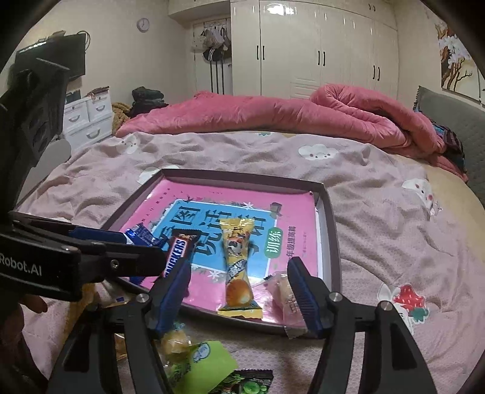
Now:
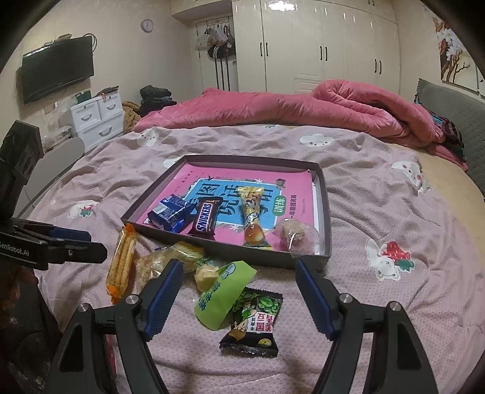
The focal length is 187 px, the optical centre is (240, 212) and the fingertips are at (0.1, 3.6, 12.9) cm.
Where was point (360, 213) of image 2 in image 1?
[373, 251]
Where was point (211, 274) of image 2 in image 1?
[180, 348]
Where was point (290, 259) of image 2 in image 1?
[284, 333]
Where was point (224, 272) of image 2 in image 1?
[196, 351]
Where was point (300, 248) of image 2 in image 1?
[299, 322]
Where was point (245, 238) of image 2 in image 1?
[226, 299]
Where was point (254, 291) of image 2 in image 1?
[236, 372]
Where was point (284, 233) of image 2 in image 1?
[280, 295]
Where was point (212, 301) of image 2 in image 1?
[181, 386]
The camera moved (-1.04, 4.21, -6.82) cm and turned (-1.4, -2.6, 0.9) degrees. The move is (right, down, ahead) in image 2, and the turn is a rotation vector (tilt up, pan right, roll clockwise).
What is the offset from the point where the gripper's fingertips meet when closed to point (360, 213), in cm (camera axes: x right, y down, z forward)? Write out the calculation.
Match in image 1: (373, 251)
Lens distortion: too large to triangulate
Depth by eye ≈ 25.4 cm
Right of the camera ≈ 19.2 cm
Down from the camera ≈ 0.2 cm
Offset = (right, down, depth) - fingertips = (19.2, 0.2, 25.4) - (0.1, 3.6, 12.9) = (19.1, -3.4, 12.5) cm
Between the fingers? no
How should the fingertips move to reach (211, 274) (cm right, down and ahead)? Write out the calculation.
Match in image 1: (180, 348)
Lens distortion: too large to triangulate
Depth by eye ≈ 18.9 cm
Right of the camera ≈ -3.1 cm
Down from the camera ≈ 6.6 cm
Offset = (right, down, depth) - fingertips = (-3.1, 6.6, 18.9) - (0.1, 3.6, 12.9) = (-3.2, 3.0, 6.0) cm
Between the fingers? no
